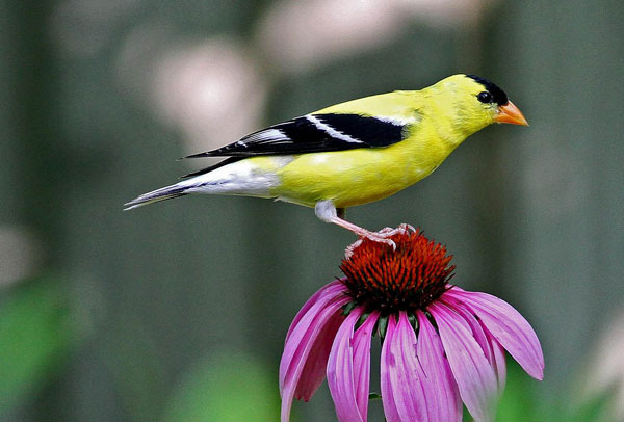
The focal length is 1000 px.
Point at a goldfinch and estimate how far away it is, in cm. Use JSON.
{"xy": [349, 149], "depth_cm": 29.6}
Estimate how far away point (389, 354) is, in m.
0.261
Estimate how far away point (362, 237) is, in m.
0.304
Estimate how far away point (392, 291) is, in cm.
28.1
